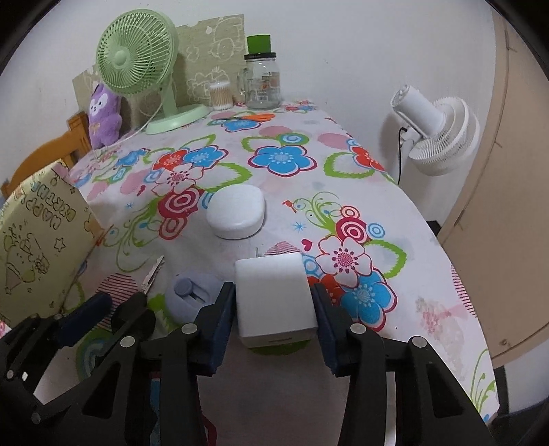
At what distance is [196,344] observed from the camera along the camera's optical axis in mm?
70

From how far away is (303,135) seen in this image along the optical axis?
0.297 m

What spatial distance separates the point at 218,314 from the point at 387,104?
76.4 centimetres

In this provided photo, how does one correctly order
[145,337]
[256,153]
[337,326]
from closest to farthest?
[337,326] → [145,337] → [256,153]

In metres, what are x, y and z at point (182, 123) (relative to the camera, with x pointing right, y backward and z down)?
(-0.203, -0.397, -0.251)

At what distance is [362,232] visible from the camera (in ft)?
0.520

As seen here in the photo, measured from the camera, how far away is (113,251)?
159 millimetres

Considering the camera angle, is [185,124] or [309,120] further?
[185,124]

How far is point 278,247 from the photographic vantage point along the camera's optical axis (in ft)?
0.503

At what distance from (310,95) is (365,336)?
0.641m

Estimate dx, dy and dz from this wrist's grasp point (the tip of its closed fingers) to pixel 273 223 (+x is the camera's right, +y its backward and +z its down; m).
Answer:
(0.000, -0.041, -0.046)

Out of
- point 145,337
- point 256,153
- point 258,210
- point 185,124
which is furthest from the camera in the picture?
point 185,124

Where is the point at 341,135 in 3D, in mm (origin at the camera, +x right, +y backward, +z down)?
(110, -299, -159)

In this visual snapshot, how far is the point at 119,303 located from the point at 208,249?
3.38 inches

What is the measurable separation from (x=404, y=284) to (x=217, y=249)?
0.139m

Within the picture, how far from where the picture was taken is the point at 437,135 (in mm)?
397

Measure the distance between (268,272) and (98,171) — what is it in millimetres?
422

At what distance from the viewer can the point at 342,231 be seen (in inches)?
6.30

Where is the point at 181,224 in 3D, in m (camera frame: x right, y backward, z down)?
(-0.081, -0.176, -0.009)

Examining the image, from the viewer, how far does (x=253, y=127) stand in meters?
0.334

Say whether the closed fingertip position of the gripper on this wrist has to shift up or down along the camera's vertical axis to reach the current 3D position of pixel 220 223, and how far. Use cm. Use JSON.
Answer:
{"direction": "up", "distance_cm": 4.5}

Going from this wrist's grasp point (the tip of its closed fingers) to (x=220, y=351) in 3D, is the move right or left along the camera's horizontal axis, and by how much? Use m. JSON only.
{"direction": "left", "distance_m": 0.022}

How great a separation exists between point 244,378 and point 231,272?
71mm

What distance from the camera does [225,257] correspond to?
15.0 cm

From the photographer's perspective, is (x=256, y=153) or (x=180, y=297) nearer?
(x=180, y=297)

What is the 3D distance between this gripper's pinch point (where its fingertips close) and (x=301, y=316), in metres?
0.037

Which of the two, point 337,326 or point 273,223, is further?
point 273,223
